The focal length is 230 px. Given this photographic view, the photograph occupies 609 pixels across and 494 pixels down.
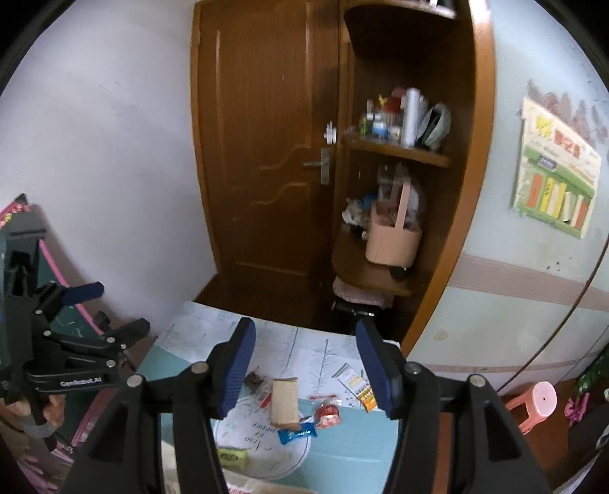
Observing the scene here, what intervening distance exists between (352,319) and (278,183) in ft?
2.63

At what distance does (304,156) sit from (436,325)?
37.87 inches

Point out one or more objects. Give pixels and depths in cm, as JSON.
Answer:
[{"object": "red candy", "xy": [328, 411], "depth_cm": 39.6}]

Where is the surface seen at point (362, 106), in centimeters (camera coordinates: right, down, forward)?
(26.2, -71.1, 86.7)

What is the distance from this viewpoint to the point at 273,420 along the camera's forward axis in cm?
38.2

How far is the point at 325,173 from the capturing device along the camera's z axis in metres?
1.11

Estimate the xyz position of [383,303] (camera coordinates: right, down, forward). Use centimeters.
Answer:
(34.5, 18.2, 97.0)

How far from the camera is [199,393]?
6.4 cm

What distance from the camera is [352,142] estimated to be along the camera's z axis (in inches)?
19.66

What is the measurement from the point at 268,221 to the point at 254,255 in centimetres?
30.2

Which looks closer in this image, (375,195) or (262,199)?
(375,195)

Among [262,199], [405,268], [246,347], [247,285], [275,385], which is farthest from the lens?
[247,285]

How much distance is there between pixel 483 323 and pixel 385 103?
88.3cm

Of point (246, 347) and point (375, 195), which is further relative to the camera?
point (375, 195)

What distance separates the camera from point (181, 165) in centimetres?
111.7

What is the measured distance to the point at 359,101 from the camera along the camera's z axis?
85.6cm

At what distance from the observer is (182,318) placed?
0.62 metres

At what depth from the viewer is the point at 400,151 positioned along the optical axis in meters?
0.46
